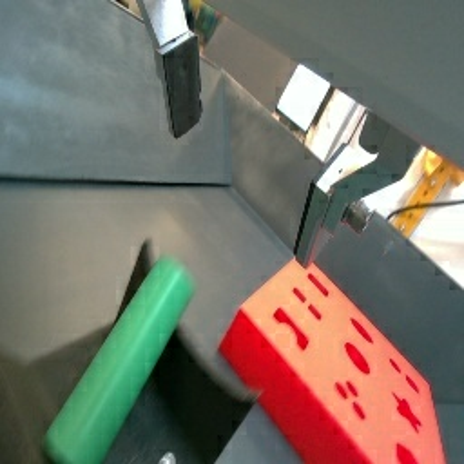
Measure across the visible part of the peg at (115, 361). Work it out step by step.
Actual size ≈ 3.2 cm
Edges: (98, 352), (146, 379)
Size in pixels = √((146 - 98)² + (379 - 352)²) = 55 px
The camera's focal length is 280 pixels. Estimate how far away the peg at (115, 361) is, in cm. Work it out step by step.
Distance from the camera = focal length · actual size / size in pixels = 280 · 3.2 / 55 = 16.3 cm
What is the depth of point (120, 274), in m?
0.29
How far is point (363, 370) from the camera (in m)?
0.34
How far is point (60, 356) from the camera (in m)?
0.20
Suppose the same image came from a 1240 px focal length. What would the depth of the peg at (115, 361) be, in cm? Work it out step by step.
Distance from the camera = focal length · actual size / size in pixels = 1240 · 3.2 / 55 = 72.1 cm
